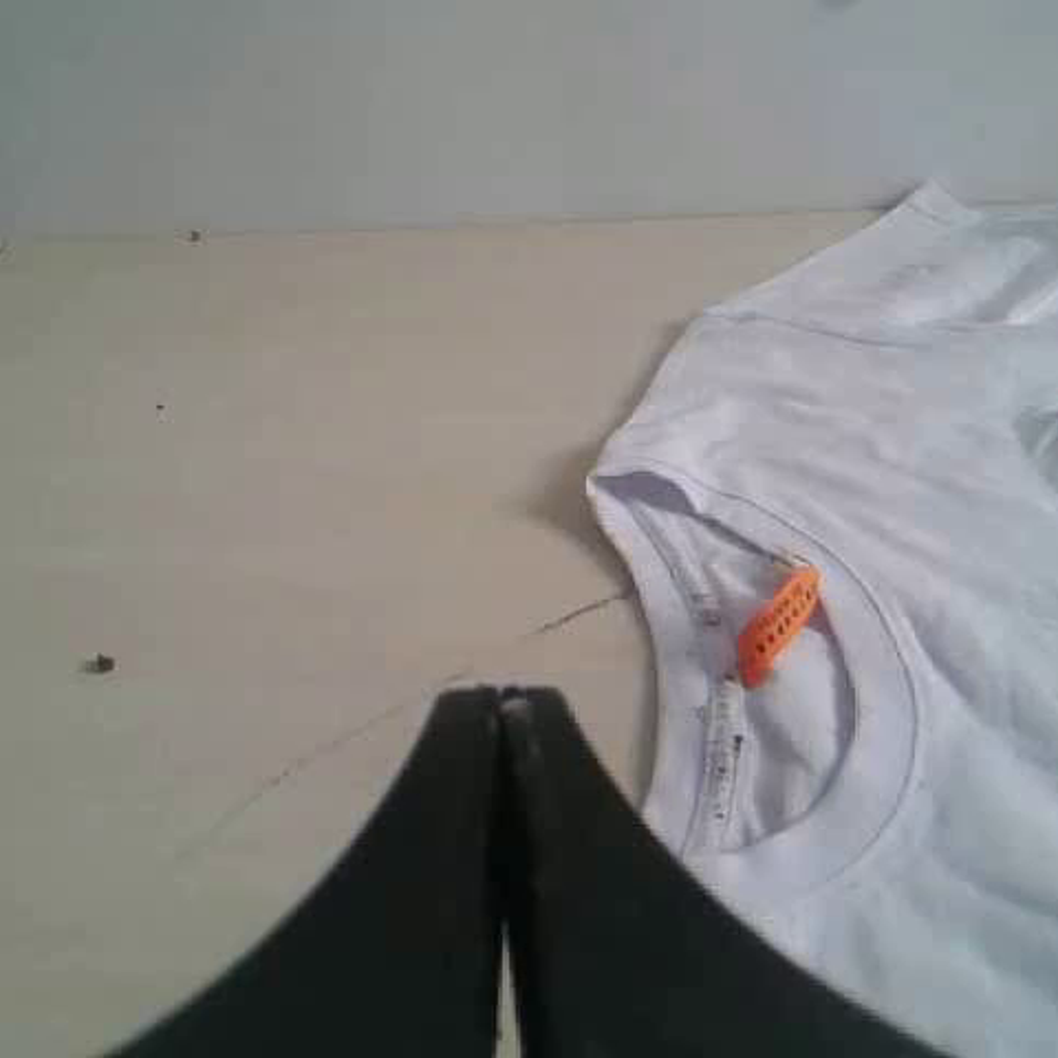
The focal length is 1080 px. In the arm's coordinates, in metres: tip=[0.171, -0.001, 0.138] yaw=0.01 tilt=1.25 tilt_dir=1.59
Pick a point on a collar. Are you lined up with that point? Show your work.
Collar: at (907, 704)
Going straight down, the gripper lands: below the image
Error right in the image ≈ 0.122 m
Error up in the image ≈ 0.145 m
Image right, in the arm's axes = (cos(yaw), sin(yaw)) = (cos(0.01), sin(0.01)) = (1.000, 0.010)
Image up, in the arm's axes = (-sin(yaw), cos(yaw)) = (-0.010, 1.000)
Move = error right × image right + error up × image up = 0.122 × (1.000, 0.010) + 0.145 × (-0.010, 1.000) = (0.121, 0.146) m
New position = tip + move = (0.171, -0.001) + (0.121, 0.146) = (0.292, 0.145) m
Length of the move = √(0.121² + 0.146²) = 0.190 m
Lined up (within 0.02 m)? 0.190 ≥ 0.02, so no
